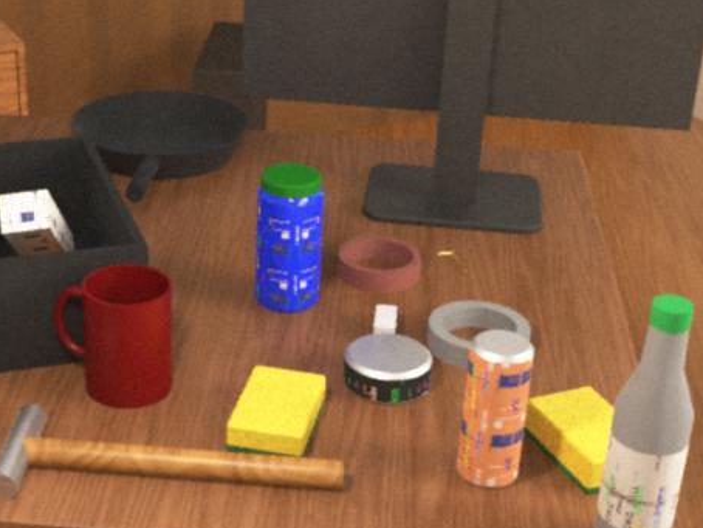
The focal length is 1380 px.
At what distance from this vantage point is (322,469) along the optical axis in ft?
3.90

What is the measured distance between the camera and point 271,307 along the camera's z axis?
147.2 cm

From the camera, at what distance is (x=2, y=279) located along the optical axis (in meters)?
1.29

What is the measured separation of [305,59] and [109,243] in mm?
375

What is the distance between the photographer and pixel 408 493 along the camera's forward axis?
3.954 feet

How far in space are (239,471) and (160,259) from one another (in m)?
0.45

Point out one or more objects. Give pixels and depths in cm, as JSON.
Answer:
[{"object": "sponge", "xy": [276, 412], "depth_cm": 125.1}, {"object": "mug", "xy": [123, 335], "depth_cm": 125.7}, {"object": "bottle", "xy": [648, 448], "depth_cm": 107.4}]

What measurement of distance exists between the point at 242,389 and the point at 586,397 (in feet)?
1.07

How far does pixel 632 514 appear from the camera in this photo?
1.10 metres

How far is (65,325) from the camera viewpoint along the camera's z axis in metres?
1.33

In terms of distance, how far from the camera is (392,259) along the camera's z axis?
1604mm

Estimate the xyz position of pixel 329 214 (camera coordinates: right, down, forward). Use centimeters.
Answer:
(-2.8, -6.1, 170.9)

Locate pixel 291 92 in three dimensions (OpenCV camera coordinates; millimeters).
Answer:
(-74, -214, 1714)

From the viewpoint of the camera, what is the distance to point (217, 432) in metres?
1.27
